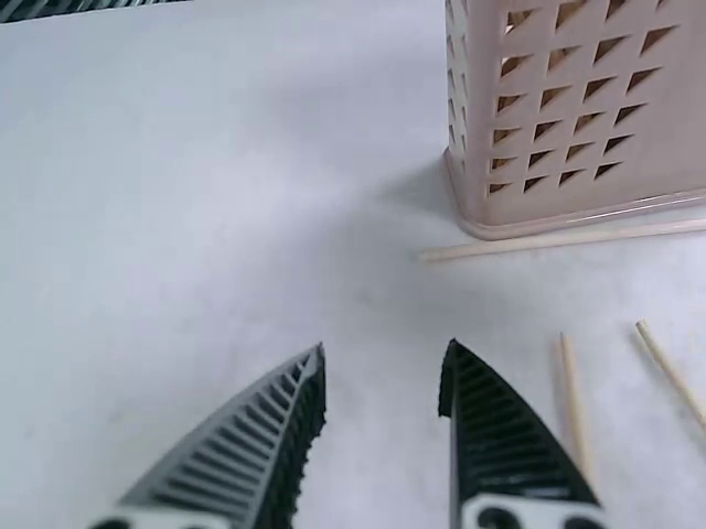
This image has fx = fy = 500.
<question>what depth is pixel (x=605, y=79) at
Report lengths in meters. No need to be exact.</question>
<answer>~0.17 m</answer>
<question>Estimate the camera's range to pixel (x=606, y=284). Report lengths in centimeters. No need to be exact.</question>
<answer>~21 cm</answer>
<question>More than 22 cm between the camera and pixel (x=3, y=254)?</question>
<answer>yes</answer>
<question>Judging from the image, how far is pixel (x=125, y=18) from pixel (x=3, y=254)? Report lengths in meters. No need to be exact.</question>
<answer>~0.24 m</answer>
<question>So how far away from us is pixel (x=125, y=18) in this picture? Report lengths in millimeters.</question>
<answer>~423 mm</answer>
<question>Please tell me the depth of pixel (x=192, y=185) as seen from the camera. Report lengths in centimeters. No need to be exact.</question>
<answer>~30 cm</answer>
